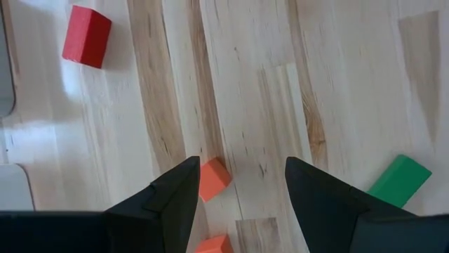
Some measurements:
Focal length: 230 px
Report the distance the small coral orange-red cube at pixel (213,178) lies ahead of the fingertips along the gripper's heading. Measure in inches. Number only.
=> 3.5
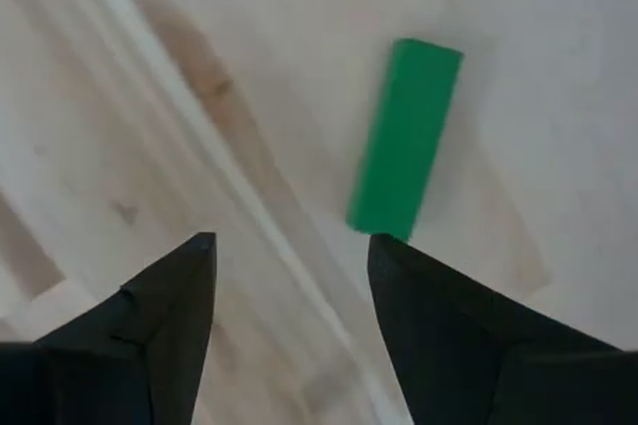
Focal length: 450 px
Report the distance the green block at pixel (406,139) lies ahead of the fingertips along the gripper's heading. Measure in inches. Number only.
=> 2.8
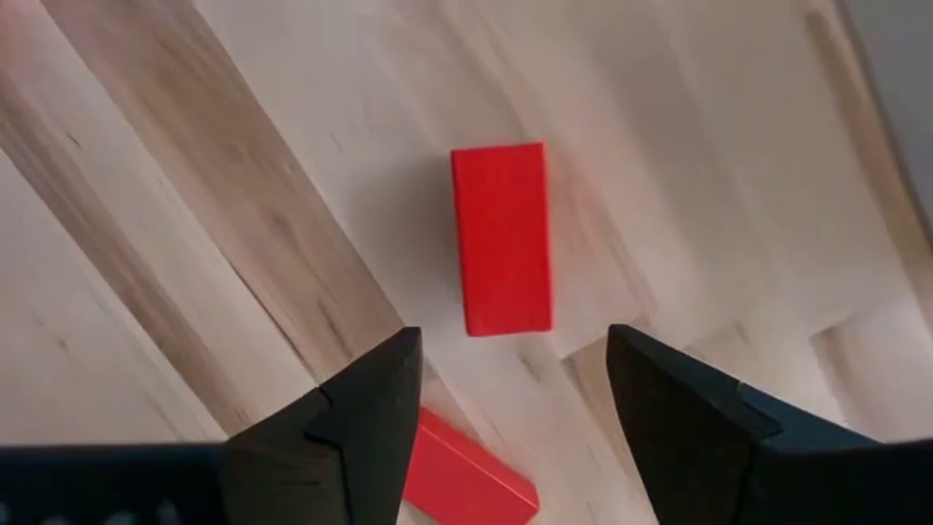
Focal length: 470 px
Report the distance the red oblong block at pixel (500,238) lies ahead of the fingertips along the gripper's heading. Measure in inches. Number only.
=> 1.7
